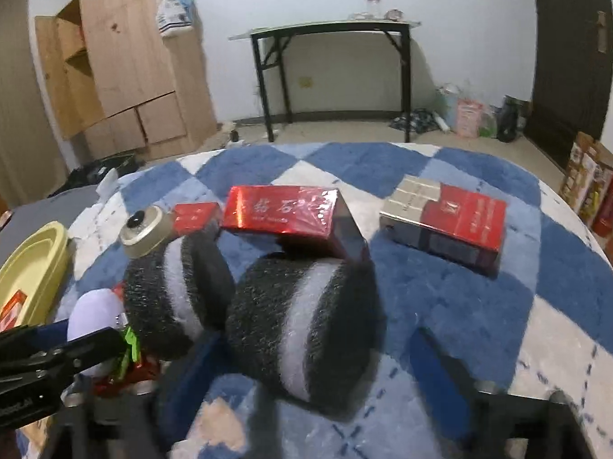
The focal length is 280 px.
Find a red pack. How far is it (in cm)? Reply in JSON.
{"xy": [311, 221], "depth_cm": 11.1}
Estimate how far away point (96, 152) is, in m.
1.64
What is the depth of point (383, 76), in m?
1.55
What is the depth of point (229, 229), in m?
0.12
